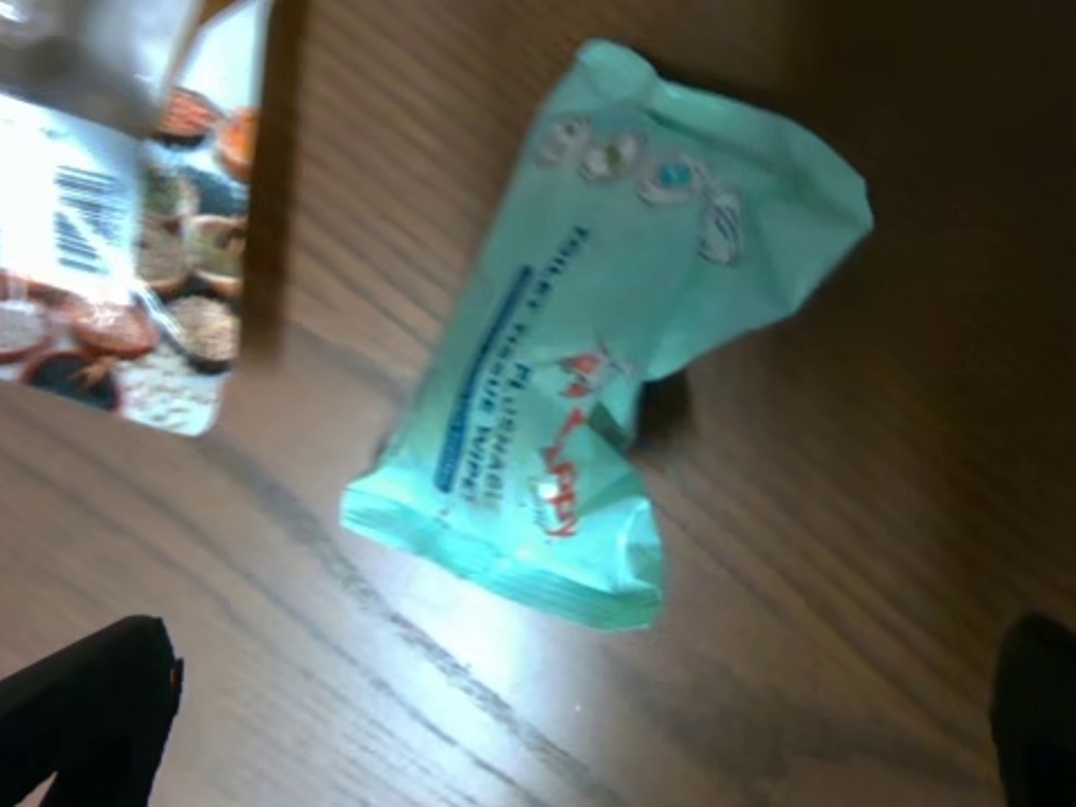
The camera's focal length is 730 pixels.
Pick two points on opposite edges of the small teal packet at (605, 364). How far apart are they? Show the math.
True span ≈ 11.5 cm
Opposite edges: (491, 587), (739, 104)
Span in the image = √((739 − 491)² + (587 − 104)²) = 543 px
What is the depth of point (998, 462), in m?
0.182
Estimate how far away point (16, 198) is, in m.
0.160
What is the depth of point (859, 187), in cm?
12.6
